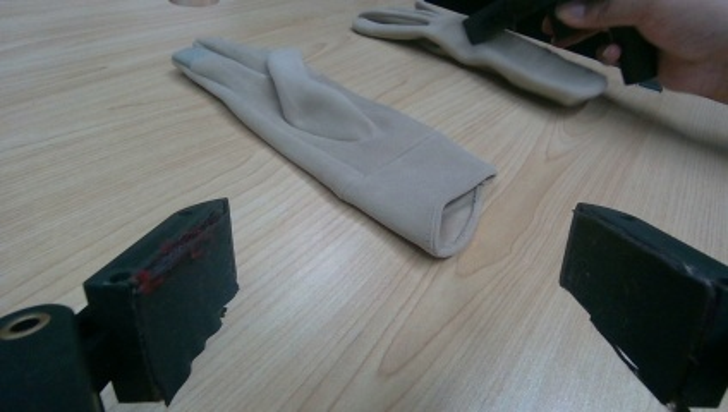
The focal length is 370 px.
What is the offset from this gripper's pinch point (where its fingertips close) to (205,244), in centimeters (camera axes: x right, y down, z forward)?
(-4.3, 0.1, -3.5)

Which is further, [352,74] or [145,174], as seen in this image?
[352,74]

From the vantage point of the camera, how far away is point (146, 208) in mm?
176

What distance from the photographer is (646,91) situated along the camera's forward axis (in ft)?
1.159

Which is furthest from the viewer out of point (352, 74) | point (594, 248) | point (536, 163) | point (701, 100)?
point (701, 100)

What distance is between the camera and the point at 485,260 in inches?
6.97

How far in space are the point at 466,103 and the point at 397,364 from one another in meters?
0.220

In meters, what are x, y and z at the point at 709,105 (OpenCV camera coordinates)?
(0.323, -0.094, 0.346)

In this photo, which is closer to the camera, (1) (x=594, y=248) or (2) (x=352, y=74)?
(1) (x=594, y=248)

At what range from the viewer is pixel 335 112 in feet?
0.767

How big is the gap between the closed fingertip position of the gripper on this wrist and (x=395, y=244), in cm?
6.5

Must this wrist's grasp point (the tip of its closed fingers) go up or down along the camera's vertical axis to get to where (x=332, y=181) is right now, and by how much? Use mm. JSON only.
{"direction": "up", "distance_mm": 21}

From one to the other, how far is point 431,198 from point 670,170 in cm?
18.8

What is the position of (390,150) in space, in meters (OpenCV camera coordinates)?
(0.016, -0.034, 0.225)

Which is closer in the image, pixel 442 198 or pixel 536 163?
pixel 442 198

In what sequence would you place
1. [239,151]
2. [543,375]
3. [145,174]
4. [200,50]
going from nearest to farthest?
[543,375], [145,174], [239,151], [200,50]

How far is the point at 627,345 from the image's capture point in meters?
0.074

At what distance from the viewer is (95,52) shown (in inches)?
11.22

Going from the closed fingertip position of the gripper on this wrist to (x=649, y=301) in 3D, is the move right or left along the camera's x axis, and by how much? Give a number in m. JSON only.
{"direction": "right", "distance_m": 0.043}

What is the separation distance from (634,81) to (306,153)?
282 millimetres

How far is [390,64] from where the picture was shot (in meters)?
0.330

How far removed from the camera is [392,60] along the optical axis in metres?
0.337

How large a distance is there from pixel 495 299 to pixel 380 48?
10.79 inches

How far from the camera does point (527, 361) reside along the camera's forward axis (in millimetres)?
143

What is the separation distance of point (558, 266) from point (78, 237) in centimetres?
21.9

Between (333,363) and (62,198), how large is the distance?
0.493ft

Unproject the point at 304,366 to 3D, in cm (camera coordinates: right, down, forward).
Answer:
(-2.1, 5.7, 13.2)
